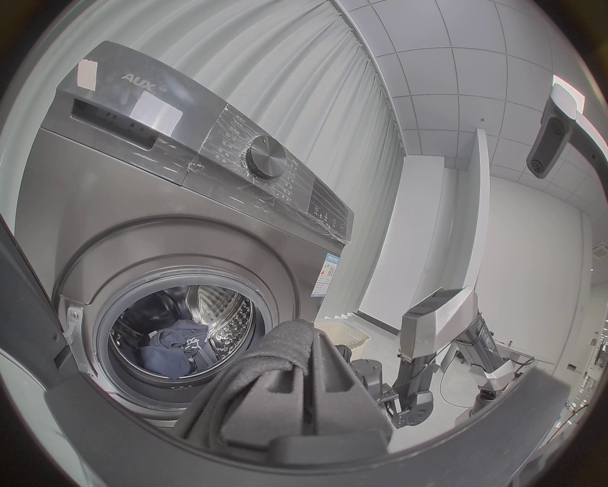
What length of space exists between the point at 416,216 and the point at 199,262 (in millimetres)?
2828

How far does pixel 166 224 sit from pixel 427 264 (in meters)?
2.792

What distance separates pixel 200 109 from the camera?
0.450 ft

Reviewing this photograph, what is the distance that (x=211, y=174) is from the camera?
17.0 centimetres

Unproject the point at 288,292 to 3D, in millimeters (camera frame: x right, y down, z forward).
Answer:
(-32, 102, 330)

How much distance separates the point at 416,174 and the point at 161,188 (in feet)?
10.696

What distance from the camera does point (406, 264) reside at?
218.4 centimetres

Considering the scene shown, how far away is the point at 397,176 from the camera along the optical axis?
2.373 metres

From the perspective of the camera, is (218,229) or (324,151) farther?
(324,151)

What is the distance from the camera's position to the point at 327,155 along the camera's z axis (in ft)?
3.673

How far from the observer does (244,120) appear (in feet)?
0.598

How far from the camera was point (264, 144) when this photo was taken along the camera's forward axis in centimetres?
19.7

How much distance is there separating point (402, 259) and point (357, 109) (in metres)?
2.041

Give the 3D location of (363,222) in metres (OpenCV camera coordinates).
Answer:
(0.652, -0.221, 1.749)

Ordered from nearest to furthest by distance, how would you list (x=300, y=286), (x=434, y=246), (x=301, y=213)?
1. (x=301, y=213)
2. (x=300, y=286)
3. (x=434, y=246)

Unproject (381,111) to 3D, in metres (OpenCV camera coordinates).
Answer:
(0.971, -1.647, 1.596)

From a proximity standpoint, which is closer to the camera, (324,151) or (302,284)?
(302,284)

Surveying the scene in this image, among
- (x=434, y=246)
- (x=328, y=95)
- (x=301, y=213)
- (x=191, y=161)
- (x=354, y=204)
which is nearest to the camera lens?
(x=191, y=161)

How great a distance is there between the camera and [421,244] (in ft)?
6.997

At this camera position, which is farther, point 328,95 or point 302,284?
point 328,95

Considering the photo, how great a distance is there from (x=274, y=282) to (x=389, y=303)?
7.949 feet

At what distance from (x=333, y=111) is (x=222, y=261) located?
4.504ft

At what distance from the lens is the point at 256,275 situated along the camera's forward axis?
0.271 meters
